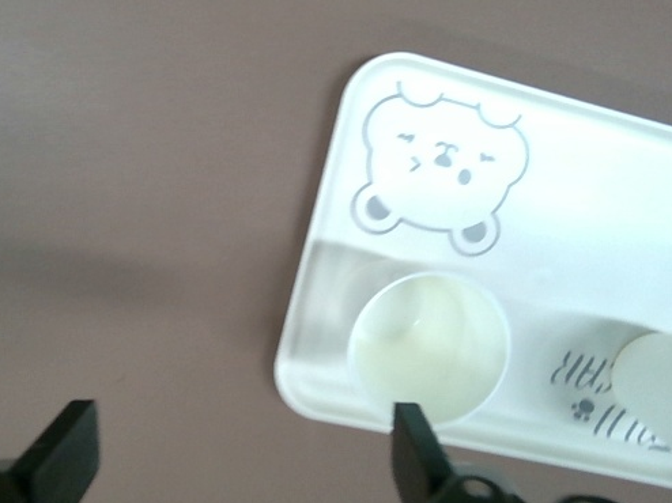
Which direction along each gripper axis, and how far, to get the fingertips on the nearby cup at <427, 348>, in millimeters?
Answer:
102 mm right, 22 mm down, 159 mm forward
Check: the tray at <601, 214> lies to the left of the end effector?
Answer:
No
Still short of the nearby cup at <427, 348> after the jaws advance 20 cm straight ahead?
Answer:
No
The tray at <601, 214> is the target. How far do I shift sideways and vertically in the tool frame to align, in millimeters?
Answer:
210 mm right, 61 mm up
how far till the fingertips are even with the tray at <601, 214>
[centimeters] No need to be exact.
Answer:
Around 17 cm
